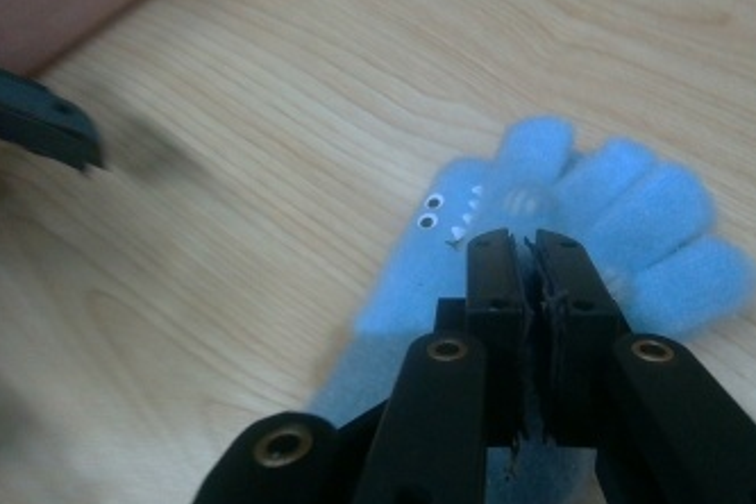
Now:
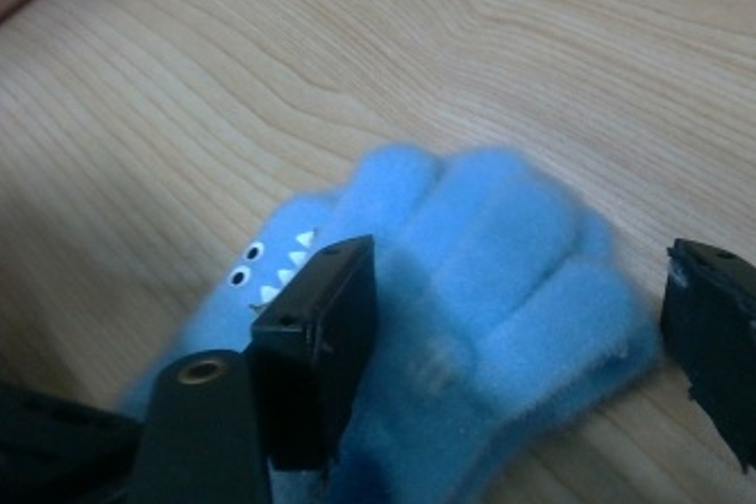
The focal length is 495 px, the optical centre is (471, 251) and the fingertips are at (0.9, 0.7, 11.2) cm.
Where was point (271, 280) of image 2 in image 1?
[458, 222]
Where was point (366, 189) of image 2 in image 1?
[519, 150]
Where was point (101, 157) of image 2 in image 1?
[235, 156]
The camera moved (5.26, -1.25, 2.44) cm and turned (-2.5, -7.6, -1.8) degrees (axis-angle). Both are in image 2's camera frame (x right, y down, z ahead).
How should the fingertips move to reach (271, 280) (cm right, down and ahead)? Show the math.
Same point in image 1: (458, 222)
Lens distortion: small
Without the rotation = (458, 222) rotated by (2.5, 7.6, 1.8) degrees = (525, 201)
Parallax in x = 525 - 271 = 254 px
Pixels from centre = 525 - 471 = 54 px
Depth = (focal length * move right - pixels from centre * move ahead) / parallax = (495 * 5.26 - 54 * 2.44) / 254 = (2603.7 - 131.76) / 254 = 2471.94 / 254 = 9.7 cm
Right of the camera = (x - centre x) * depth / focal length = (271 - 471) * 9.7 / 495 = -3.9 cm
Down from the camera = (y - centre y) * depth / focal length = (280 - 251) * 9.7 / 495 = 0.6 cm
From the fingertips = (right, down, depth) - fingertips = (-3.9, 0.6, 9.7) - (0.9, 0.7, 11.2) = (-4.8, -0.1, -1.5) cm
Is that point where the fingertips would close? maybe
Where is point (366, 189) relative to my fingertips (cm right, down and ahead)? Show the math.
Same point in image 1: (519, 150)
Lens distortion: small
Without the rotation = (519, 150) rotated by (2.5, 7.6, 1.8) degrees = (591, 127)
Parallax in x = 591 - 366 = 225 px
Pixels from centre = 591 - 471 = 120 px
Depth = (focal length * move right - pixels from centre * move ahead) / parallax = (495 * 5.26 - 120 * 2.44) / 225 = (2603.7 - 292.8) / 225 = 2310.9 / 225 = 10.3 cm
Right of the camera = (x - centre x) * depth / focal length = (366 - 471) * 10.3 / 495 = -2.2 cm
Down from the camera = (y - centre y) * depth / focal length = (189 - 251) * 10.3 / 495 = -1.3 cm
From the fingertips = (right, down, depth) - fingertips = (-2.2, -1.3, 10.3) - (0.9, 0.7, 11.2) = (-3.1, -2.0, -0.9) cm
Is that point where the fingertips would close? no
